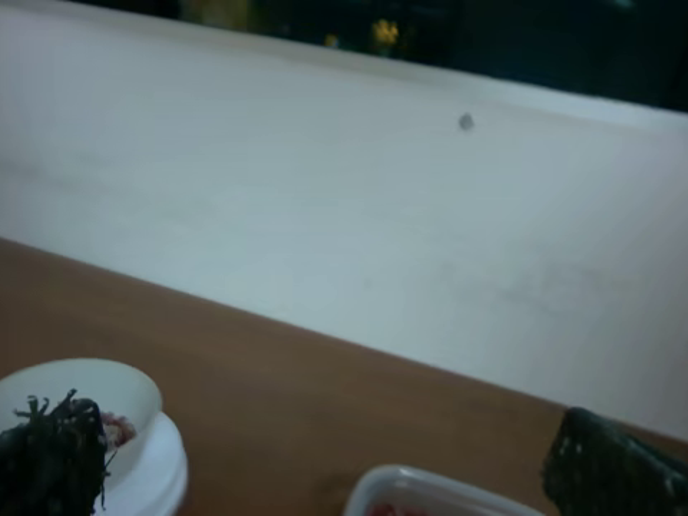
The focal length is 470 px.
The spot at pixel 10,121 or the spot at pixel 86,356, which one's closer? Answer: The spot at pixel 86,356
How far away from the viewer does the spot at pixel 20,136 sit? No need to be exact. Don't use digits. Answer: Seventy-two centimetres
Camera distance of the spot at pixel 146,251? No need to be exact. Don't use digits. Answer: Seventy-three centimetres
